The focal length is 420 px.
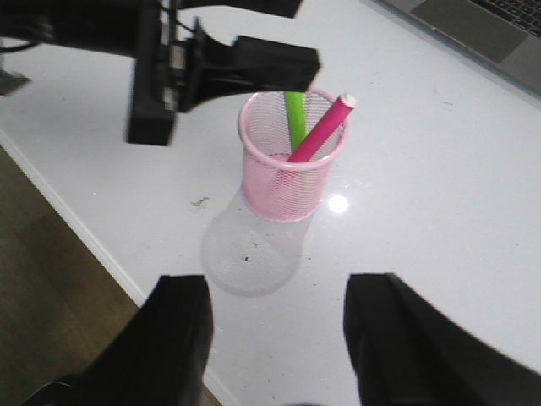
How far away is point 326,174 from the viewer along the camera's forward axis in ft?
1.177

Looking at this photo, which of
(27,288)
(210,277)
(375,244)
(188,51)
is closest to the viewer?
(188,51)

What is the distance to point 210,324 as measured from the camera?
0.111 metres

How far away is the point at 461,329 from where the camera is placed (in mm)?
84

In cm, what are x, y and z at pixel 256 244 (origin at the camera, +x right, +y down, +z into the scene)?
(-1.0, 4.7, 38.2)

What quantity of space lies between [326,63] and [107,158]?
0.282 m

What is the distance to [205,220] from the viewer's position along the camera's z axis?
1.288 feet

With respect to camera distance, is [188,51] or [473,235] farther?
[473,235]

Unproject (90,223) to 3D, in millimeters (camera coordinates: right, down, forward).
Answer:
(-163, 28, 385)

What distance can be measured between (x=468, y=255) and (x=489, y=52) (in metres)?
0.286

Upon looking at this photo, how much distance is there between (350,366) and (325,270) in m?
0.081

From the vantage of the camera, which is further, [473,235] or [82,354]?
[82,354]

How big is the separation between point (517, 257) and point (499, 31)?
322 millimetres

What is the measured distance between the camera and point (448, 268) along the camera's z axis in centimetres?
38.0

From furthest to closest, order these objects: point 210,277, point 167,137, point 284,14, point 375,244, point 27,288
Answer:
point 27,288 → point 375,244 → point 210,277 → point 284,14 → point 167,137

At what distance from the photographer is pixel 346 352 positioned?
1.105 ft

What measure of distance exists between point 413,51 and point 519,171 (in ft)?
0.653

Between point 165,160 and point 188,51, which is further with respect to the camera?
point 165,160

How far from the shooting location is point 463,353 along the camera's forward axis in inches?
3.03

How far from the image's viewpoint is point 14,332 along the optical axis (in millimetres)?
1098

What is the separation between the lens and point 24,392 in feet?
3.366

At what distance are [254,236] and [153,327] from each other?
0.297m

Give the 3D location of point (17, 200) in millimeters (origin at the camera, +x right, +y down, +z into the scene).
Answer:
(-776, 21, 1302)
